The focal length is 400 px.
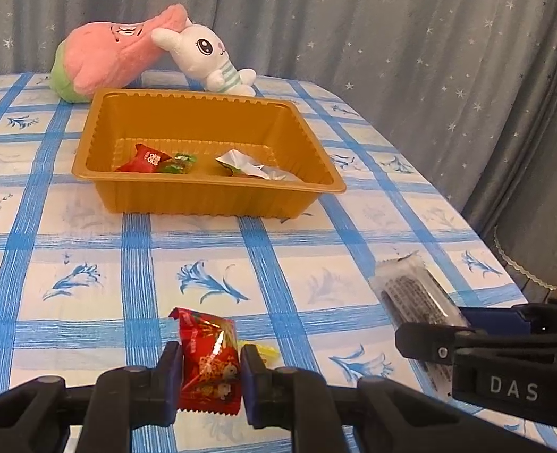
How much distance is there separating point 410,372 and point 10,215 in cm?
41.5

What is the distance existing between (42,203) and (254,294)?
0.796 feet

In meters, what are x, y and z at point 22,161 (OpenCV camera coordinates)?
(-0.309, -0.087, 0.409)

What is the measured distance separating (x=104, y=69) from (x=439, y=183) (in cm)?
113.3

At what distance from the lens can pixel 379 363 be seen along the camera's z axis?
1.035ft

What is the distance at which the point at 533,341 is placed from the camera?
124 mm

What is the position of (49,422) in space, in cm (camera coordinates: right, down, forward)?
(-4.8, 4.2, 6.8)

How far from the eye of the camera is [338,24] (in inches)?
35.17

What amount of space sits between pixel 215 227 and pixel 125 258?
101 mm

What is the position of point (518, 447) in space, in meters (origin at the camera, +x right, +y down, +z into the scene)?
(0.049, 0.041, 0.058)

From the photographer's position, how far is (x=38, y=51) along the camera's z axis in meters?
0.679

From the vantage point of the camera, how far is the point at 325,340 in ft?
1.059

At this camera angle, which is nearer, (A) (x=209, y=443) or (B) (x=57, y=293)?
(A) (x=209, y=443)

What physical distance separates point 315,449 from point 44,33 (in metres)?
0.898

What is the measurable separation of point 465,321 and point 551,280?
1355 millimetres

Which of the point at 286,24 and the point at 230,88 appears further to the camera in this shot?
the point at 286,24

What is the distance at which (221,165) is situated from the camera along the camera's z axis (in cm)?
46.7

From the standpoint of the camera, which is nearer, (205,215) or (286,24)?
(205,215)

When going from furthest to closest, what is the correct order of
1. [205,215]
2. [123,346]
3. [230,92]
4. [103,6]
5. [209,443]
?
1. [103,6]
2. [230,92]
3. [205,215]
4. [123,346]
5. [209,443]

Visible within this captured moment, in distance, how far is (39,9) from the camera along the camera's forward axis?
62.7 centimetres

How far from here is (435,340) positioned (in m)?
0.169

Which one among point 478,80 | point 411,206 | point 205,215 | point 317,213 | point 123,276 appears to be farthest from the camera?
point 478,80

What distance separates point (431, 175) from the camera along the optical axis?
1.292 metres
